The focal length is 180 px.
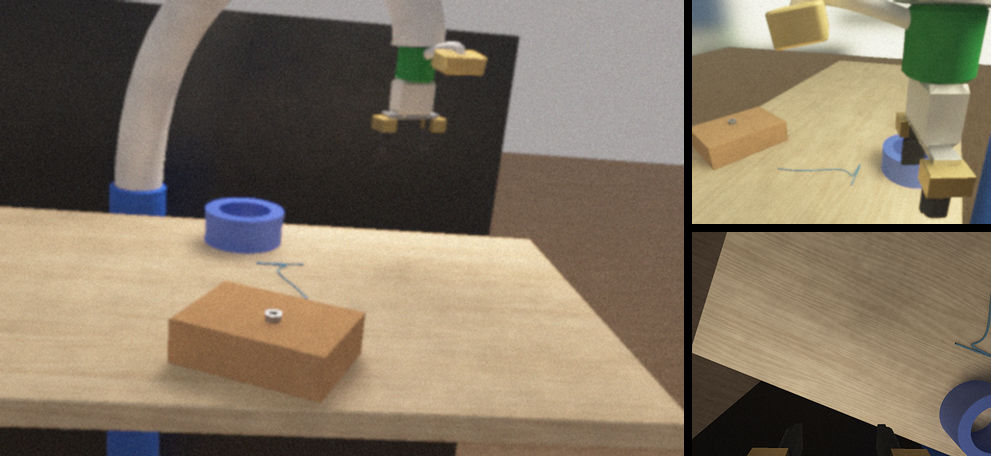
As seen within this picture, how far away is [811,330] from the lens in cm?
27.6

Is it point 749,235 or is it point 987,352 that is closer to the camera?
point 749,235

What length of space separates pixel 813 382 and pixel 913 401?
16.7 centimetres

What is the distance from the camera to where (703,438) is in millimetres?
434

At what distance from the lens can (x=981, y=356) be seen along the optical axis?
0.28 meters

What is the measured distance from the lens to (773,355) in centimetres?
28.2

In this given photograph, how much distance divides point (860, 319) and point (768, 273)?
15.0 centimetres

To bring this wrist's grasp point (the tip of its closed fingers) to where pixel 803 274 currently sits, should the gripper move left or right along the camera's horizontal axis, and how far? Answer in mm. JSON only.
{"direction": "left", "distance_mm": 55}

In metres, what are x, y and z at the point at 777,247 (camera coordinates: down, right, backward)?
(-0.138, -0.091, -0.256)

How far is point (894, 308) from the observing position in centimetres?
27.2

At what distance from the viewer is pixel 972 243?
0.26 m

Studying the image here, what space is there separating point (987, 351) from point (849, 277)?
0.809ft

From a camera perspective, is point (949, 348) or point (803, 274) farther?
point (949, 348)

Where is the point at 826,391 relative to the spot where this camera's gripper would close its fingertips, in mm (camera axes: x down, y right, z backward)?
(3, -23, -147)

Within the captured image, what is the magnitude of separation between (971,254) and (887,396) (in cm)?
24.9

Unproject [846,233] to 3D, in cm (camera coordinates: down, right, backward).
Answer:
(-15.8, 0.7, -25.3)

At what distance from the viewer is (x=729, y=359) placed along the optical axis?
28.2cm

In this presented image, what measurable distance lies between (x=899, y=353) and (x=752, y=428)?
488 mm

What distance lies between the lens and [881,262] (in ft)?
0.85

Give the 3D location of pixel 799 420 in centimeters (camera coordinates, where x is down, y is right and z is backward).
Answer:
(27.8, -15.1, -64.6)

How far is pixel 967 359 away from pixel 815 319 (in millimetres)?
251

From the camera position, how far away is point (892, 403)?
11.69 inches

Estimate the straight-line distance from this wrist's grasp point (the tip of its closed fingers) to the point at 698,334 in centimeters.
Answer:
26.9
